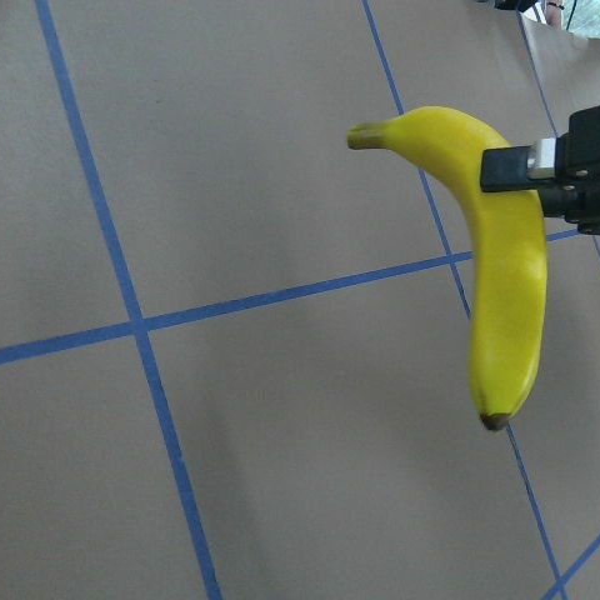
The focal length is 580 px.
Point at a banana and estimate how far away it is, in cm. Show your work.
Position in the image: (439, 138)
Endpoints: (414, 111), (538, 367)
Size in pixels = sqrt((538 - 414)^2 + (367 - 111)^2) = 284 px
Real size ≈ 17.0 cm
Depth = focal length * real size / size in pixels = 580 * 17.0 / 284 = 34.7 cm
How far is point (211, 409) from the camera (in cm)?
44.6
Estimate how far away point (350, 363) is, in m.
0.55
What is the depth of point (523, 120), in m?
0.90
